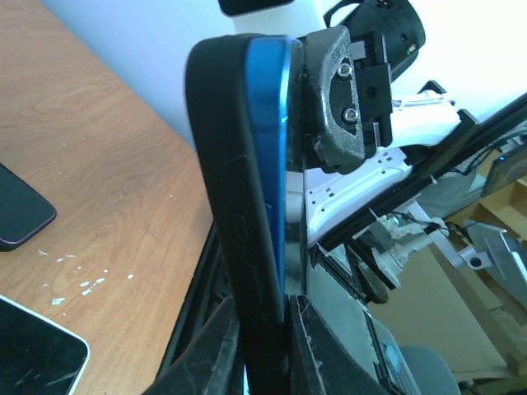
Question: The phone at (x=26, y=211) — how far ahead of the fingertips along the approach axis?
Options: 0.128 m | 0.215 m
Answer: 0.215 m

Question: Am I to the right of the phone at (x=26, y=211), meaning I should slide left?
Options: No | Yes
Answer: Yes

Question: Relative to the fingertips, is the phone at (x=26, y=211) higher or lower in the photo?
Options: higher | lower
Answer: higher

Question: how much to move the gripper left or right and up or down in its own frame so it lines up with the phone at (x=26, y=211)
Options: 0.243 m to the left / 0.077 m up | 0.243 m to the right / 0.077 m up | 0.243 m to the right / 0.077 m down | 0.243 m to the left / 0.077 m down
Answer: 0.243 m to the left / 0.077 m down

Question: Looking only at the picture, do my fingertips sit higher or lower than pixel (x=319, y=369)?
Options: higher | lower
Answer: higher

